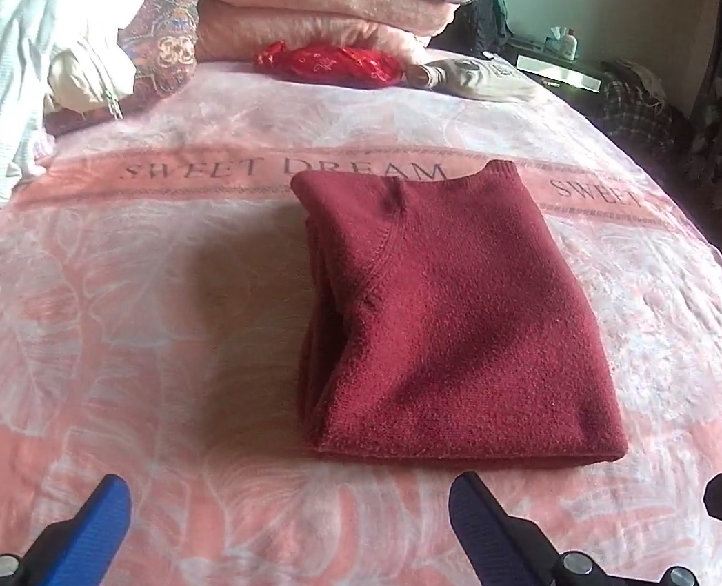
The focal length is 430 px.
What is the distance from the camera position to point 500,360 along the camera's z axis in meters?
0.260

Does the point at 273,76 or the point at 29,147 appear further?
the point at 273,76

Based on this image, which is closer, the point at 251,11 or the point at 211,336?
the point at 211,336

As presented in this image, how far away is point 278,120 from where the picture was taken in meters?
0.614

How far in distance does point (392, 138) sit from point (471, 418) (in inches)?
17.91

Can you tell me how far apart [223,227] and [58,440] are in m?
0.255

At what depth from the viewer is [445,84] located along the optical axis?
0.775 m

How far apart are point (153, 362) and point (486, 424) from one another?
0.783ft

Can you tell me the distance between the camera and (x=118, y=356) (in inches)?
11.30

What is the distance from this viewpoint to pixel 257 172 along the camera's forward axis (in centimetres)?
48.5

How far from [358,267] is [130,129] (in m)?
0.544

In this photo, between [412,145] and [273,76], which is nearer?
[412,145]

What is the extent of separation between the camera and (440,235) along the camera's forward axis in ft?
1.087

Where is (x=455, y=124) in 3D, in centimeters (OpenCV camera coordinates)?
(16.3, -28.0, 65.3)

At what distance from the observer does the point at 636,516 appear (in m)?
0.236

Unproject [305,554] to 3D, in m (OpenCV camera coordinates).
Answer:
(-0.028, 0.150, 0.210)

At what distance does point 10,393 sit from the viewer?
9.74 inches
